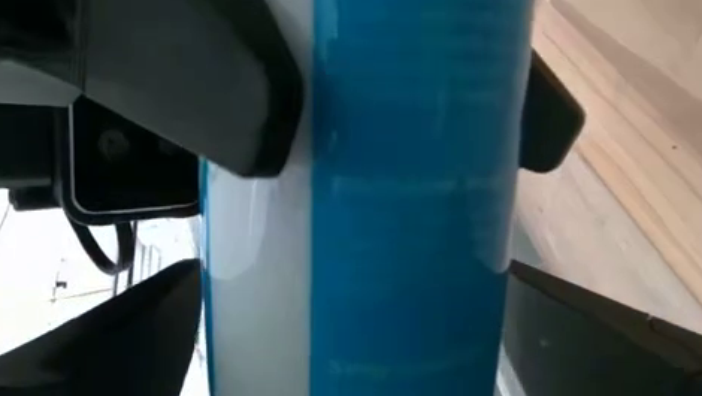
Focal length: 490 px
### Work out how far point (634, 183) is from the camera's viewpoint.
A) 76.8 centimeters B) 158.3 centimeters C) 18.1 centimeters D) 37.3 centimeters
D

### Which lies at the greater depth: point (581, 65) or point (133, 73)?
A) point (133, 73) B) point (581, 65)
B

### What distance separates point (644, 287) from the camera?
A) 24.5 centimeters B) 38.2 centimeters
B

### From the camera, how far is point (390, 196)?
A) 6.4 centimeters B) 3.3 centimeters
A

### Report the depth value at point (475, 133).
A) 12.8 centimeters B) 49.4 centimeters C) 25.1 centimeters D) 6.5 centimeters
D

